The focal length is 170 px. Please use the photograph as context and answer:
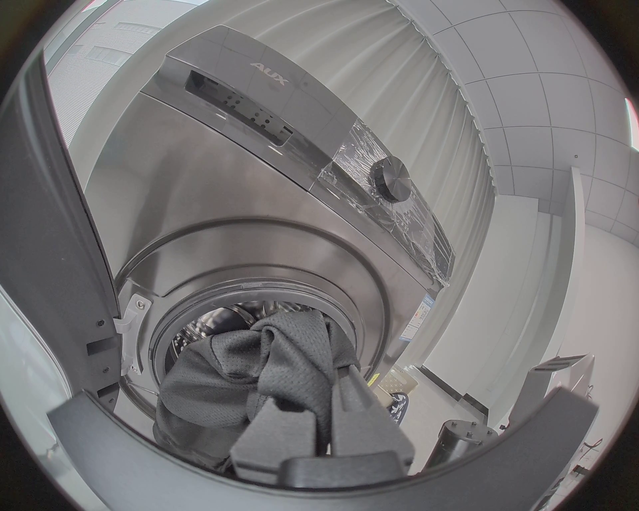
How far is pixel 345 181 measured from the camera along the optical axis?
0.567ft

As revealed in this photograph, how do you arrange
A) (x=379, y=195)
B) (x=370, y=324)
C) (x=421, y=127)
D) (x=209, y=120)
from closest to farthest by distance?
(x=209, y=120) → (x=379, y=195) → (x=370, y=324) → (x=421, y=127)

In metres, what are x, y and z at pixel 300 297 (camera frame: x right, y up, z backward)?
(-0.022, -0.050, -0.198)

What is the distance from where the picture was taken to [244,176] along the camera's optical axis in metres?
0.14

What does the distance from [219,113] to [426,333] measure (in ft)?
7.13

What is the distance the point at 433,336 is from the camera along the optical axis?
171.0 centimetres

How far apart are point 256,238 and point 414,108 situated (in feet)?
4.23

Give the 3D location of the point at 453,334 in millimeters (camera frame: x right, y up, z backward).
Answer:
(1664, -996, -1698)

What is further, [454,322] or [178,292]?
[454,322]

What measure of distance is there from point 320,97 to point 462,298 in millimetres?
2566

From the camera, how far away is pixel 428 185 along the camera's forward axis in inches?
38.86

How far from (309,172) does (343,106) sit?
0.323 ft

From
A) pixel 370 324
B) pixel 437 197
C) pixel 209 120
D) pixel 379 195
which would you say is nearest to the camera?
pixel 209 120

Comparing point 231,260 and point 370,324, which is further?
point 370,324

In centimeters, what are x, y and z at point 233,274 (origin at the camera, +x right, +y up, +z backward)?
(-8.9, -2.1, -16.7)

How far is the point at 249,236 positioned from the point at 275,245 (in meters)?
0.03

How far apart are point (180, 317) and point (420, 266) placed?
1.129 ft

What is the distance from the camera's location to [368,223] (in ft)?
0.66

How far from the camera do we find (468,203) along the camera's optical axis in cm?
132.4

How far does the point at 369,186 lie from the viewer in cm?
18.4

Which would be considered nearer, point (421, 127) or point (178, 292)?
point (178, 292)

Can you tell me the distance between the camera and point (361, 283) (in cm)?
24.0

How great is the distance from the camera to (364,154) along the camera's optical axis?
17.8 centimetres
